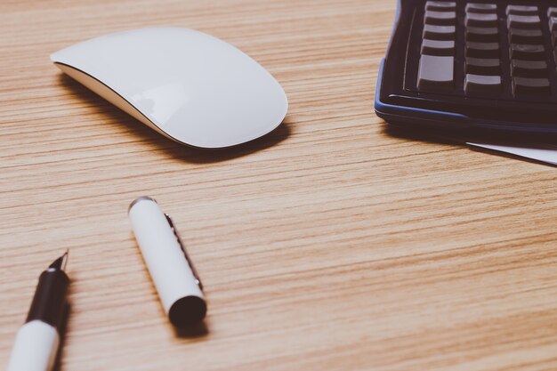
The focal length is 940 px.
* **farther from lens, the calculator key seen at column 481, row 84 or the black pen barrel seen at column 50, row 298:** calculator key
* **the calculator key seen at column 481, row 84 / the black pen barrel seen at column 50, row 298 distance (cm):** 20
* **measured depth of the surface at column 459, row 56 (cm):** 41
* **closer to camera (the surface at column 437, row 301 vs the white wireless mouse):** surface at column 437, row 301
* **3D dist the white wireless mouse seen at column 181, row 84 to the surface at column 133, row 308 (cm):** 11
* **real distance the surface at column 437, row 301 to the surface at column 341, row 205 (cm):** 6
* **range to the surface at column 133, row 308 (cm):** 32
